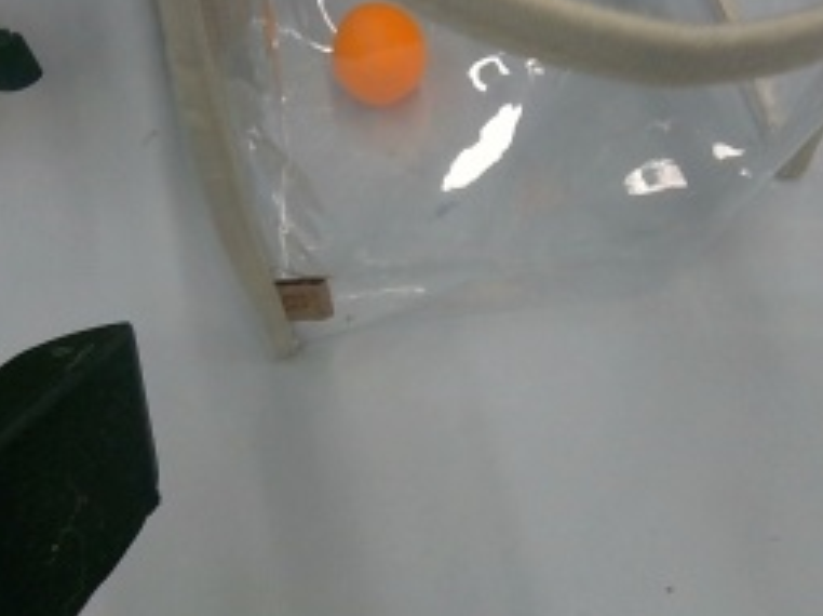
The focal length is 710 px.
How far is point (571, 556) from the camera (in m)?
0.272
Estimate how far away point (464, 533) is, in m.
0.275
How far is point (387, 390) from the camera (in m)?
0.290
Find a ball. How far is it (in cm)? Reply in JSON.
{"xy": [380, 53], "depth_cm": 30.3}
